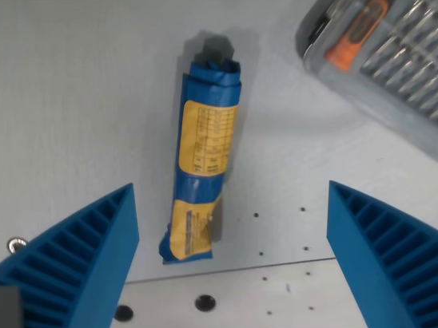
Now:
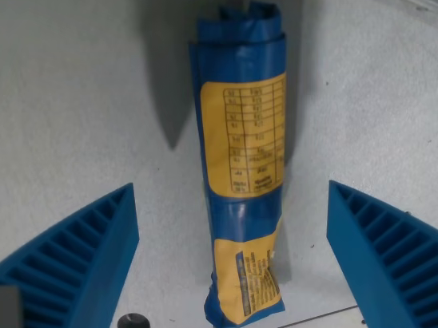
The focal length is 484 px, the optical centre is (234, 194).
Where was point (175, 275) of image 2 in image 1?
[142, 222]
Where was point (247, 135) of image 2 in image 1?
[208, 137]
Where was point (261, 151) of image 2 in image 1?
[215, 148]
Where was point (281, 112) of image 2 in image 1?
[231, 128]
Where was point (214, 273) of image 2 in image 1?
[170, 223]
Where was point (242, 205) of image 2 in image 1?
[197, 180]
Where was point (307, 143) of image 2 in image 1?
[246, 150]
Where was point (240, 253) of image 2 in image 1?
[190, 211]
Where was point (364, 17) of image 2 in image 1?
[293, 80]
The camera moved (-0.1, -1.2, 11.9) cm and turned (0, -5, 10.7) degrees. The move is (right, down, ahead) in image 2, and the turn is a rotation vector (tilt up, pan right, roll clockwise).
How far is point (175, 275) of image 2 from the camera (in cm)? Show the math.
Match in image 1: (142, 222)
Lens distortion: small
Without the rotation = (142, 222) rotated by (0, 5, -10.7) degrees = (192, 234)
Disparity in y = 234 − 275 = -41 px
Pixels from centre = 234 − 194 = 40 px
Depth = (focal length × move down − pixels from centre × move ahead) ÷ disparity = (484 × (-1.2) − 40 × 11.9) ÷ (-41) = (-580.8 − 476) ÷ (-41) = -1056.8 ÷ (-41) = 25.8 cm
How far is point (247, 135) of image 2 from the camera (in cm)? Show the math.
Match in image 1: (208, 137)
Lens distortion: small
Without the rotation = (208, 137) rotated by (0, 5, -10.7) degrees = (240, 139)
Disparity in x = 240 − 247 = -7 px, too small to triangulate
Estimated depth ≈ 19.0 cm
